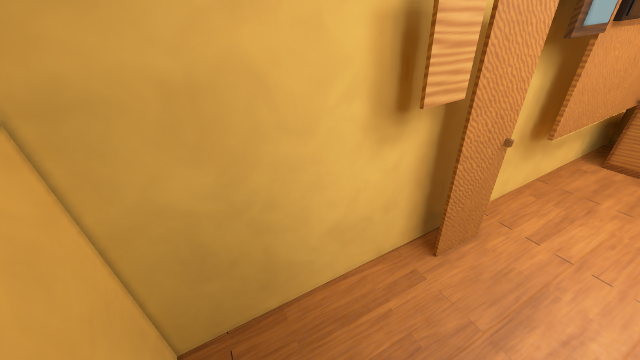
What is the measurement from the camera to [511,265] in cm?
226.0

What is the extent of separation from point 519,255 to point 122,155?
3.108 metres

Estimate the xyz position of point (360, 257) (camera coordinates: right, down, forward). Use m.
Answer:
(0.372, 0.713, 2.314)

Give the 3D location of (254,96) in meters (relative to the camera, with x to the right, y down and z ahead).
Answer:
(-0.328, -0.419, 1.261)

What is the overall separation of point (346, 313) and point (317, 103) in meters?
1.609

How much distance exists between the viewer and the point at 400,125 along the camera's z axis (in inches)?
71.16

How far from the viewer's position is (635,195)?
9.677 feet

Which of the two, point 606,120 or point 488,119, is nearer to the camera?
point 488,119

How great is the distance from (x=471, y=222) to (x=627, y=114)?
12.295 feet

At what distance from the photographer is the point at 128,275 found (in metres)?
1.375

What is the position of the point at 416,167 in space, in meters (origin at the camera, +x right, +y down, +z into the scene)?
(0.807, -0.105, 2.104)

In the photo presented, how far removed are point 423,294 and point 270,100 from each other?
192.2cm

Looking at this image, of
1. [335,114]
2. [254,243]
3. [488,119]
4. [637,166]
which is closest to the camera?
[335,114]

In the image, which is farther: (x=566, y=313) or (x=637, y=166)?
(x=637, y=166)

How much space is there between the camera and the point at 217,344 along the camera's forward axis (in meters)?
1.861

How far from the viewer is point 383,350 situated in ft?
5.744

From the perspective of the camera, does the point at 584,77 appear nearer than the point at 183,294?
No

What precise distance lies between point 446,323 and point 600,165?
3.667m

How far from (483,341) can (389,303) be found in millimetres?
655

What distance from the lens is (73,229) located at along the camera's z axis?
111.9 cm

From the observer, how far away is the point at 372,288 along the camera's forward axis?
216.2 centimetres

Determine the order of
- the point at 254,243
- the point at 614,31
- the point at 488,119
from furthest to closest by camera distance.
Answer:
the point at 614,31, the point at 488,119, the point at 254,243

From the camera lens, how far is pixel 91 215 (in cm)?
116.5
